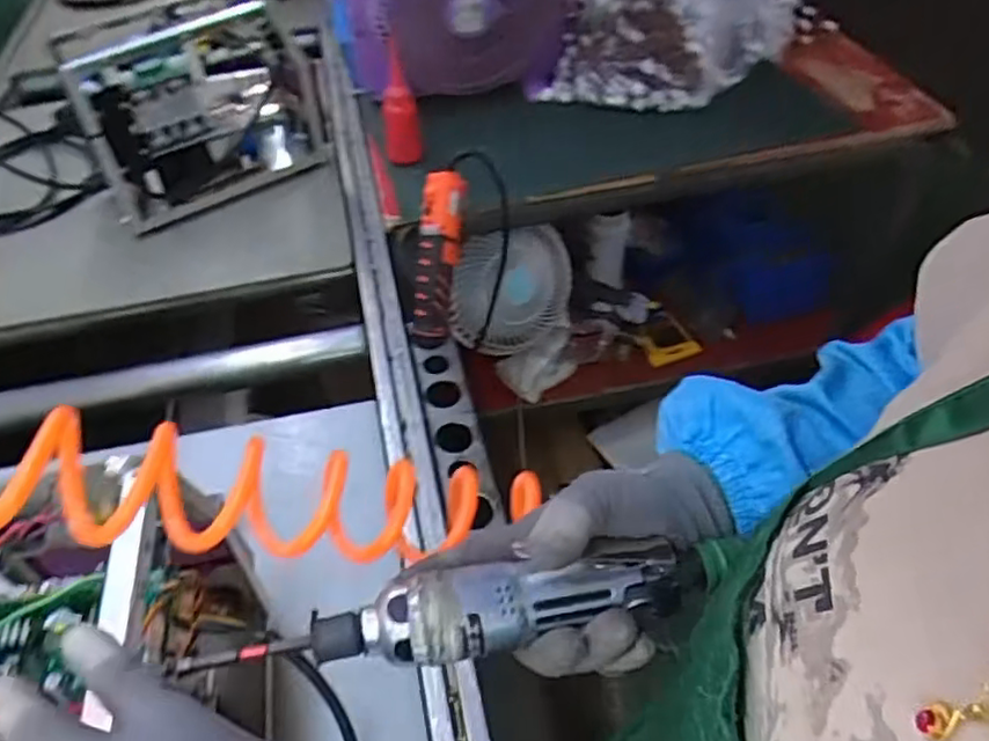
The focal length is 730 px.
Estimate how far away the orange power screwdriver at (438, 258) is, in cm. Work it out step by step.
Edge pixels: (445, 169), (430, 348)
True size across the view ≈ 20.1 cm
Size in the image = √((445 − 430)² + (348 − 169)²) = 180 px
Distance = focal length × true size ÷ size in the image = 730 × 20.1 ÷ 180 = 81.5 cm
